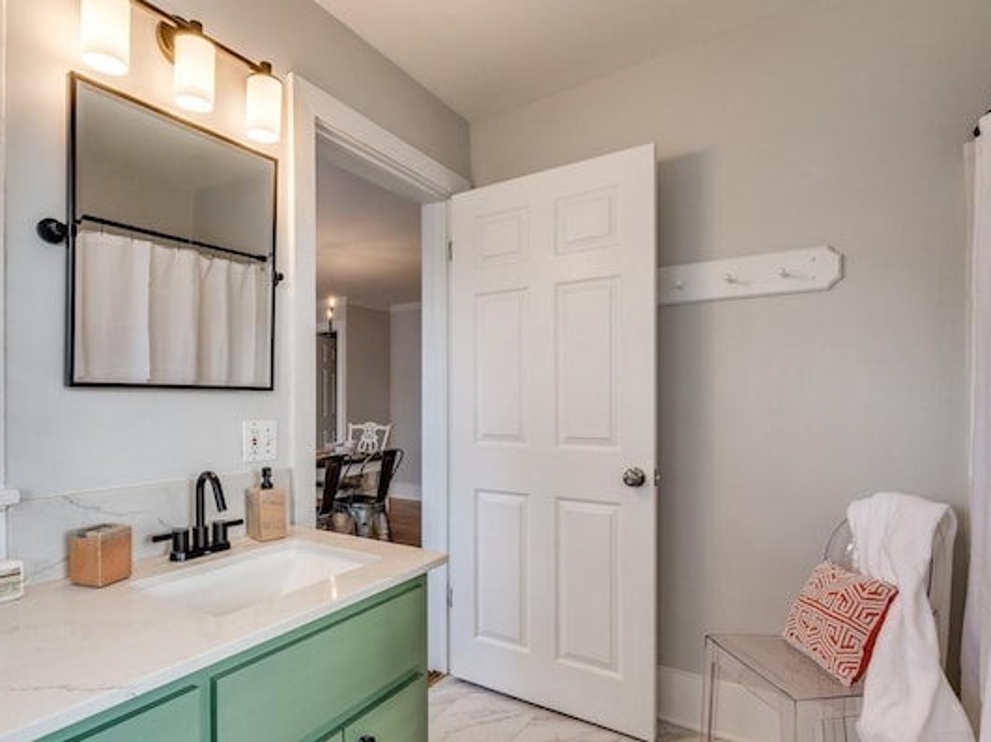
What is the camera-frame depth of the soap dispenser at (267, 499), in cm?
142.4
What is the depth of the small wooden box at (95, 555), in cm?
107.3
